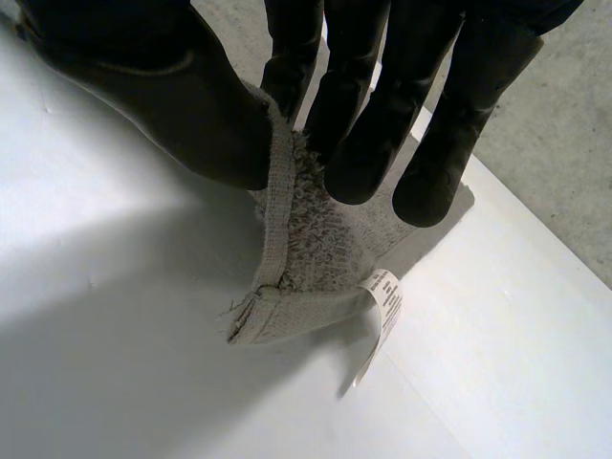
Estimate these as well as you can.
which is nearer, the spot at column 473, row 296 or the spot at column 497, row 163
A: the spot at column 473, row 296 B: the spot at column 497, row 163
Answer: A
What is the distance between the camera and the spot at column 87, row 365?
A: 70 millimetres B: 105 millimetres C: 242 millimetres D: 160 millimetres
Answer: B
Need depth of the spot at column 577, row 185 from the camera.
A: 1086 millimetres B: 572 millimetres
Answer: B
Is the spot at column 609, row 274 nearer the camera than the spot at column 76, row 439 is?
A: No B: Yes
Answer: A
